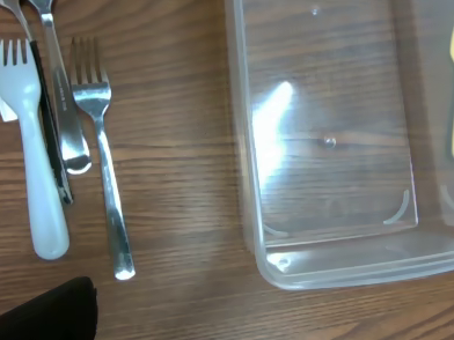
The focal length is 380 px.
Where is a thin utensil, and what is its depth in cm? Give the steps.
Location: (19, 85)
Endpoints: (10, 40), (51, 260)
Apparent span = sqrt((51 - 10)^2 + (260 - 40)^2) = 224 px
Real span: about 15.8 cm
Depth = focal length * real span / apparent span = 380 * 15.8 / 224 = 26.8 cm
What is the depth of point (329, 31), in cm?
34.2
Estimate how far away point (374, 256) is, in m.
0.302
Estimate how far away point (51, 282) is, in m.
0.256
